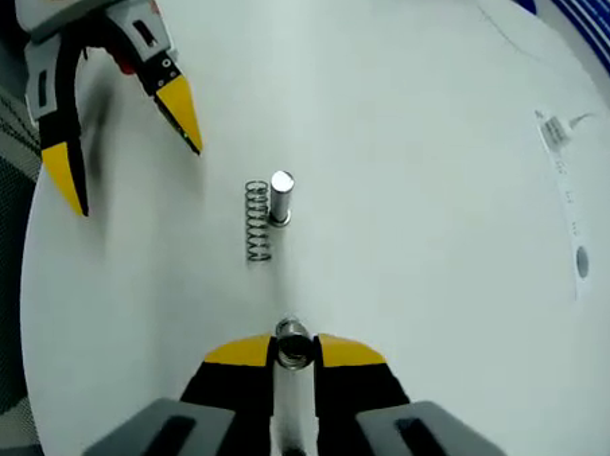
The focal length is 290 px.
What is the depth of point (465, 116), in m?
0.249
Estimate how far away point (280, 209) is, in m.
0.164
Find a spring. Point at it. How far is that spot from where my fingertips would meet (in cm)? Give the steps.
Where the fingertips would meet: at (303, 334), depth ≈ 12.5 cm
Spring: at (256, 187), depth ≈ 19.9 cm
Forward = object depth − fingertip depth = 19.9 − 12.5 = 7.4 cm
Right of the fingertips ≈ -3.1 cm
Down from the fingertips ≈ -7.3 cm
Total distance = √(forward² + right² + down²) = √(7.4² + (-3.1)² + (-7.3)²) = 10.8 cm
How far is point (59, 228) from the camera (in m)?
0.172
